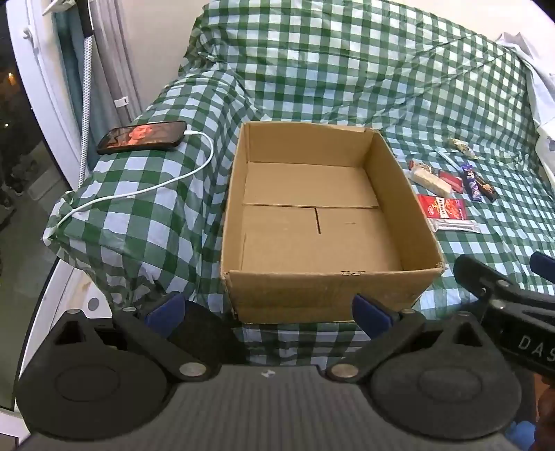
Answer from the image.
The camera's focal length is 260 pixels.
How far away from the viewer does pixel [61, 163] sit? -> Close to 78.3 cm.
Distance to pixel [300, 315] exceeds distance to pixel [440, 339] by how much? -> Pixel [300, 315] sits 27.6 cm further back.
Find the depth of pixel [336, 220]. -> The camera is 44.5 cm from pixel [336, 220].
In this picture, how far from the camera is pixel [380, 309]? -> Somewhere near 10.4 cm.
